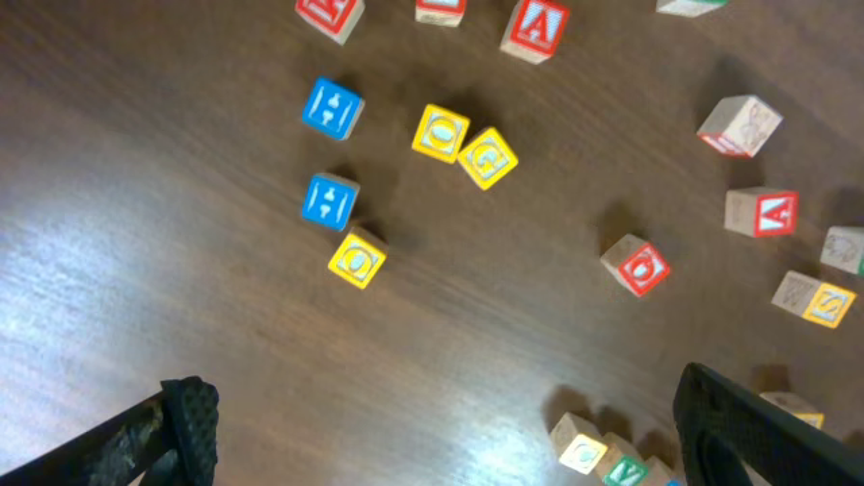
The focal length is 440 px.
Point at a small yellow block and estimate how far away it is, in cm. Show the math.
Position in the image: (442, 130)
Endpoints: (432, 155), (449, 112)
Size in the image = √((449 - 432)² + (155 - 112)²) = 46 px
Real size ≈ 3.0 cm
Distance = focal length × real size / size in the image = 440 × 3.0 / 46 = 28.7 cm
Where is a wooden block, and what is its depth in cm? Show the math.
Position in the image: (743, 122)
Endpoints: (716, 107), (762, 143)
Size in the image = √((762 - 716)² + (143 - 107)²) = 58 px
Real size ≈ 4.0 cm
Distance = focal length × real size / size in the image = 440 × 4.0 / 58 = 30.3 cm
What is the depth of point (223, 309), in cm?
34.3
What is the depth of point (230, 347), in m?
0.351
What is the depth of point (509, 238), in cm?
33.9
